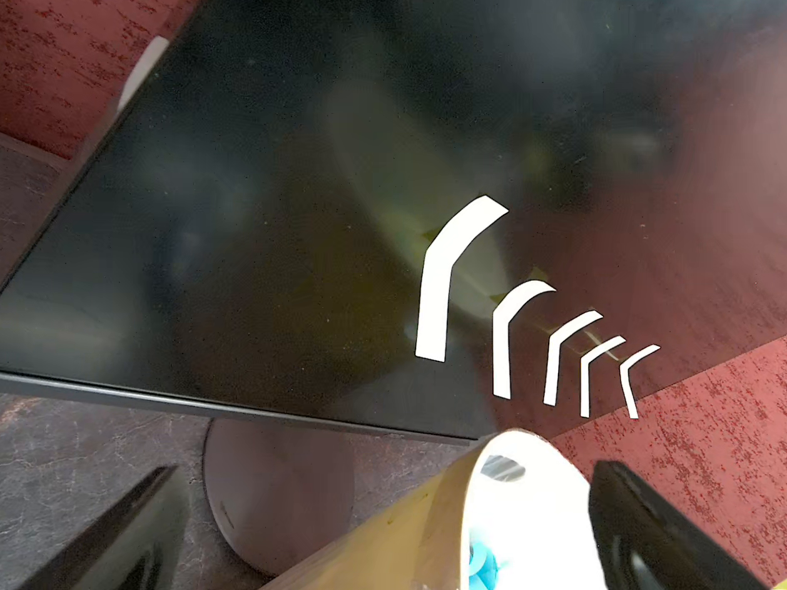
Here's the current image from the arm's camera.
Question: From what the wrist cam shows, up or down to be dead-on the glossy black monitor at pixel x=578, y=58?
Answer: up

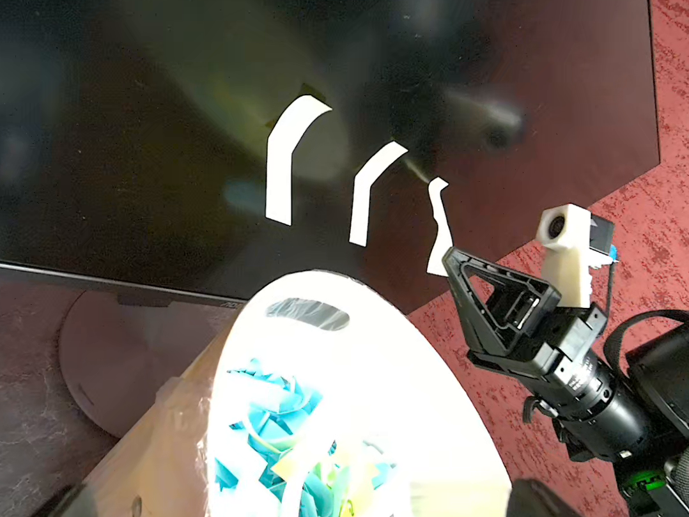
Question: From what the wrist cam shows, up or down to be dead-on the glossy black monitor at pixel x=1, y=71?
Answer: up

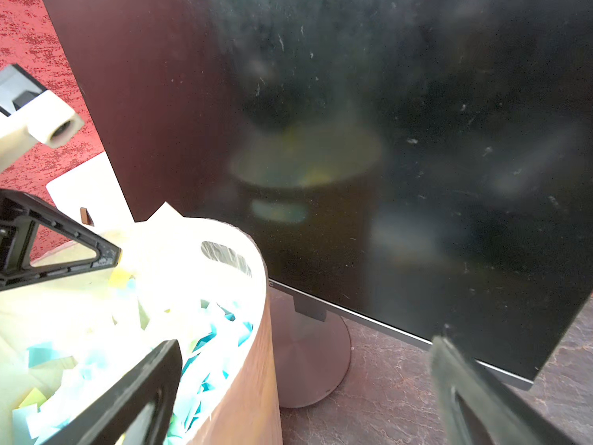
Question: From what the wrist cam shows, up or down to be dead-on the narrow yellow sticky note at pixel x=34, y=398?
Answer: down

